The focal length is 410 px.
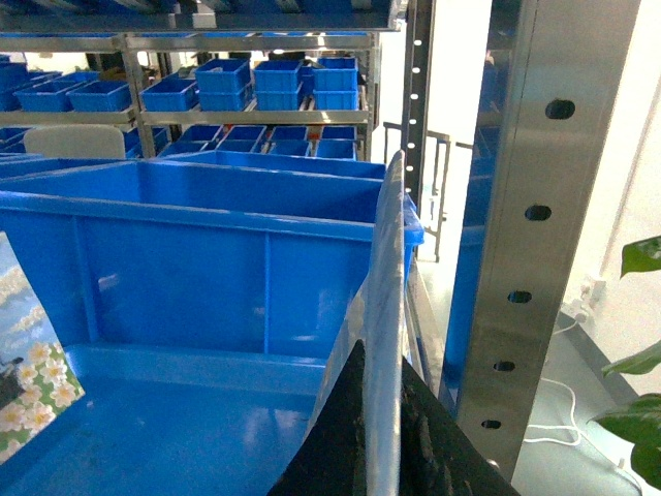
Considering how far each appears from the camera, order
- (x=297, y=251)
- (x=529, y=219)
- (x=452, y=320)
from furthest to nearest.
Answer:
(x=297, y=251) > (x=452, y=320) > (x=529, y=219)

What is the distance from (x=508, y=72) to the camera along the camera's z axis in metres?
0.20

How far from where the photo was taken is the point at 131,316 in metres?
0.44

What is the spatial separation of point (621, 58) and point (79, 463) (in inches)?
17.67

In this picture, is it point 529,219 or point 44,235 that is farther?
point 44,235

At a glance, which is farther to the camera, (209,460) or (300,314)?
(300,314)

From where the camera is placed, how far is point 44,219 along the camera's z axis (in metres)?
0.40

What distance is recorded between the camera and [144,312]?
1.426 feet

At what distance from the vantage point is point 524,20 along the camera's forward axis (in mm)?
182

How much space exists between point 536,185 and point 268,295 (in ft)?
0.91

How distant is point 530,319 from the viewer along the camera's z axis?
0.24 metres

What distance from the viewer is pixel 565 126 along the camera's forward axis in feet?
0.64

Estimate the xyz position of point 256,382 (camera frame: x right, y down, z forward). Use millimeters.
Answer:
(-85, 128, 423)

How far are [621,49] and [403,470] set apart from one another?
207mm

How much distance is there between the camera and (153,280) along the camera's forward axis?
420 mm

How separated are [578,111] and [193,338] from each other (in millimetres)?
396

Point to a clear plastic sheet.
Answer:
(384, 310)

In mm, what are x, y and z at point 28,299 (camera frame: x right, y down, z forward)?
(-248, 33, 327)
